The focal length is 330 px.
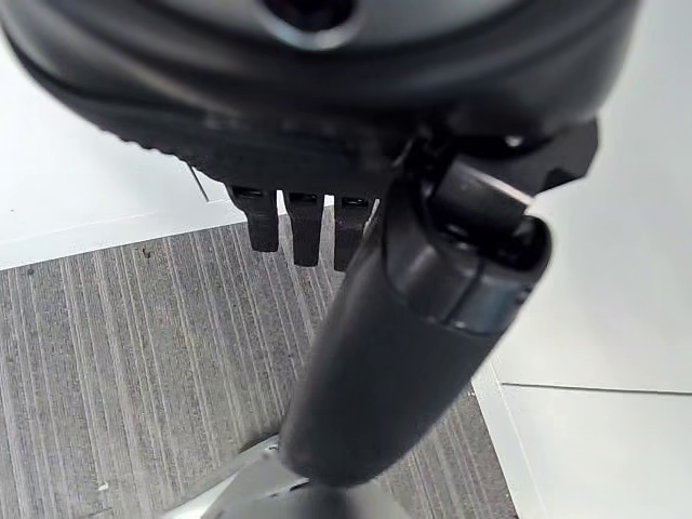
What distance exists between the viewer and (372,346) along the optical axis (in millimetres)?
62

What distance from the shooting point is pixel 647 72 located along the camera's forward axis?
22.9 centimetres

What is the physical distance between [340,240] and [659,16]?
27.4 cm

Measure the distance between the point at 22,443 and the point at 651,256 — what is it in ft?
2.63

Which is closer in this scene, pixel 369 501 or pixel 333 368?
pixel 333 368

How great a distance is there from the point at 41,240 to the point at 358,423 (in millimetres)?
650

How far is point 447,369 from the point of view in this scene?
6.0 centimetres

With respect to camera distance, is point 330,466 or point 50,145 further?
point 50,145

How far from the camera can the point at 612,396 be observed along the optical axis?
13.48 inches

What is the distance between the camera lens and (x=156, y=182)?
497mm

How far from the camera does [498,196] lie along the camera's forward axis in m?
0.05

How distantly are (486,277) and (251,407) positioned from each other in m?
0.57

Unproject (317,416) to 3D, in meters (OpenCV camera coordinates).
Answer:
(-0.010, 0.034, 0.077)

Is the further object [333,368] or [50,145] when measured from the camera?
[50,145]

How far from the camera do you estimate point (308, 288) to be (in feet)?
1.99

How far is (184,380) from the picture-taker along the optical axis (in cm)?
52.9

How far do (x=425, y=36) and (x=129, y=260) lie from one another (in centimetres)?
64.6

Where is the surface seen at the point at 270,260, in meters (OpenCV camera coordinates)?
(-0.167, -0.024, 0.604)

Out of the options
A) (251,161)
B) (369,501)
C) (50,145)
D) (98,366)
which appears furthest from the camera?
(98,366)

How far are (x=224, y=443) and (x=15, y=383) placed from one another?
1.052 feet

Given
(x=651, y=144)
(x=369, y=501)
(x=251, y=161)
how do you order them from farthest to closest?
(x=651, y=144), (x=369, y=501), (x=251, y=161)

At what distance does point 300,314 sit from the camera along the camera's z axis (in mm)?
594

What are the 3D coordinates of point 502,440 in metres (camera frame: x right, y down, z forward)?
(0.253, 0.301, 0.588)
